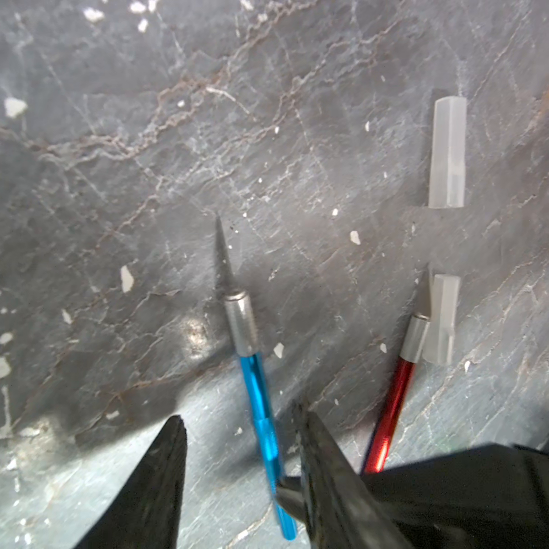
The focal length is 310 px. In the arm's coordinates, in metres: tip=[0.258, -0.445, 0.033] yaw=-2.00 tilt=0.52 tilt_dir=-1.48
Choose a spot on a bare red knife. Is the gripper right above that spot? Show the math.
Bare red knife: at (415, 334)
Where the gripper would land: (222, 404)
Gap right in the picture ≈ 0.096 m
Gap up in the picture ≈ 0.007 m
Picture right, in the arm's axes = (cos(yaw), sin(yaw)) = (cos(-2.00), sin(-2.00)) = (-0.416, -0.909)
Picture up, in the arm's axes = (-sin(yaw), cos(yaw)) = (0.909, -0.416)
Move = gap right * picture right + gap up * picture up = 0.096 * (-0.416, -0.909) + 0.007 * (0.909, -0.416) = (-0.034, -0.090) m
New position = tip + move = (0.258, -0.445) + (-0.034, -0.090) = (0.224, -0.535) m
Distance to move = sqrt((-0.034)^2 + (-0.090)^2) = 0.096 m
Lined up (within 0.02 m)? 0.096 >= 0.02, so no
